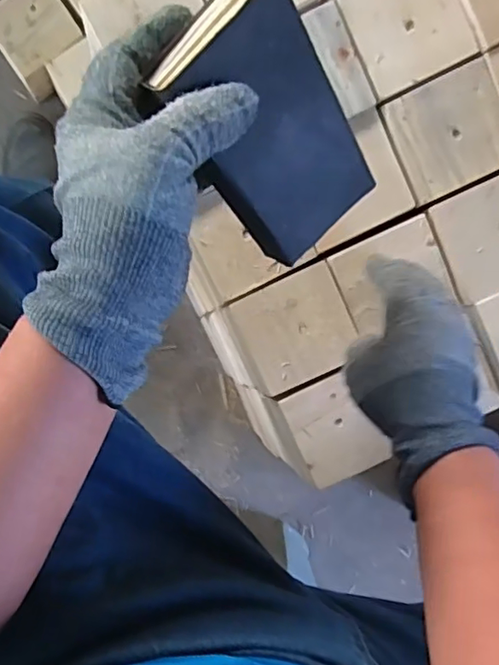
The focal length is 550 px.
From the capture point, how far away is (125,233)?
9.87 inches

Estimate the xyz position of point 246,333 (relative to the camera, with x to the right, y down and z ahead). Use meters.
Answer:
(-0.007, 0.005, 0.497)

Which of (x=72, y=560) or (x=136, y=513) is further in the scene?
(x=136, y=513)

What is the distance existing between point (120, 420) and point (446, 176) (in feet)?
1.178

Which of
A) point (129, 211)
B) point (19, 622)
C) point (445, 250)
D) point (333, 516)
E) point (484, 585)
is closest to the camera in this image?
point (129, 211)

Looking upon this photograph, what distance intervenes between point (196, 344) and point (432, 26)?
44.1 cm

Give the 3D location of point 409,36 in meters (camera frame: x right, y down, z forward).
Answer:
(0.125, -0.241, 0.528)

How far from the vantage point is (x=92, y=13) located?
485 mm

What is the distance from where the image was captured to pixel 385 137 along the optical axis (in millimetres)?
525

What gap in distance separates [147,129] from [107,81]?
0.049m

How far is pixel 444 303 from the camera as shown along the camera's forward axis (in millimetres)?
445

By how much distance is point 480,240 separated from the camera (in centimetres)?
53.2

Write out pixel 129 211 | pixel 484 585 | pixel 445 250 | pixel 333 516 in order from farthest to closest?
pixel 333 516 > pixel 445 250 > pixel 484 585 > pixel 129 211

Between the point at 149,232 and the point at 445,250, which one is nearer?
the point at 149,232

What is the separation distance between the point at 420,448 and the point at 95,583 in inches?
8.92

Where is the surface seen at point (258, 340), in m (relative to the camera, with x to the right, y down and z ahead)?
(0.004, 0.011, 0.499)

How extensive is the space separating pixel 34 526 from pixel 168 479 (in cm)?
11.3

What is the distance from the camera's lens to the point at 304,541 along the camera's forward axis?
0.816 m

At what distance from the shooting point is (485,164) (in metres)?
0.537

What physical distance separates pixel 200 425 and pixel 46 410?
0.556m

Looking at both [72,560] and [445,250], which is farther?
[445,250]

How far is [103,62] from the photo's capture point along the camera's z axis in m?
0.287

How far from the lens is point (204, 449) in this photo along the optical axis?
0.793 meters
